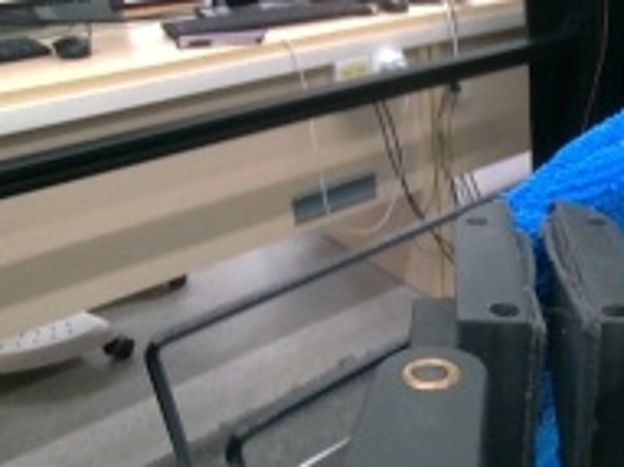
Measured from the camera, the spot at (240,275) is 2.11 meters away.
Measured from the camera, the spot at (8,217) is 1.29 meters away.
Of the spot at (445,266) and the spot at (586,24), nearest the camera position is the spot at (586,24).
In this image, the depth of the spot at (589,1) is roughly 1.30 meters.
